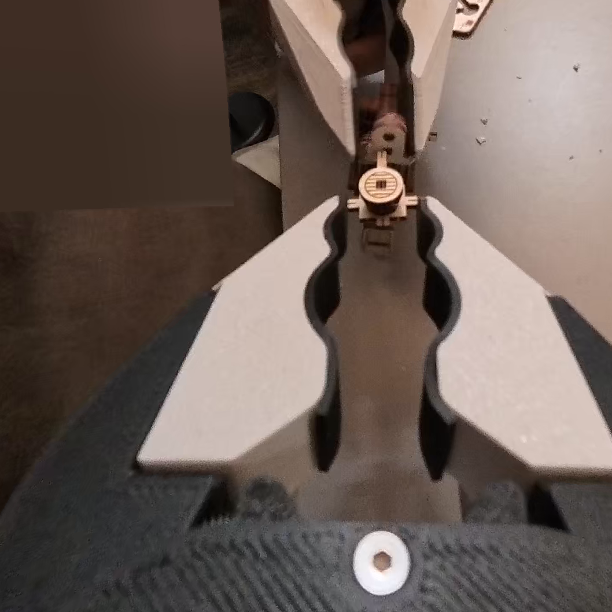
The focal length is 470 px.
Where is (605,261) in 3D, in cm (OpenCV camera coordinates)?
(13.6, -2.0, 19.0)

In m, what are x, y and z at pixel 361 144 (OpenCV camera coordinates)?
(0.020, -0.056, 0.153)

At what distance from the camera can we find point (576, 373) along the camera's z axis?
0.072 m

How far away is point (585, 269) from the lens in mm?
193

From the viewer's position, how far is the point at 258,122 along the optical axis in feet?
4.150

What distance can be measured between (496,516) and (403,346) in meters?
0.162

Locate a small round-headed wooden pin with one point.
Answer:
(378, 185)

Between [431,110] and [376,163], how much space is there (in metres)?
0.028

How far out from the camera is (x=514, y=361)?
0.076 meters

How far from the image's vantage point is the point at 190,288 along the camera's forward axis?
25.8 cm

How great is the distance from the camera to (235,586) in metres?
0.054

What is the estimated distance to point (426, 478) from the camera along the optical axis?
0.197 metres

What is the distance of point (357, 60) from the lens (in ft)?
0.709

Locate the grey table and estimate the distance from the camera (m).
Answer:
[611,106], 0.209 m

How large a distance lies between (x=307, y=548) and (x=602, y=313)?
183 mm
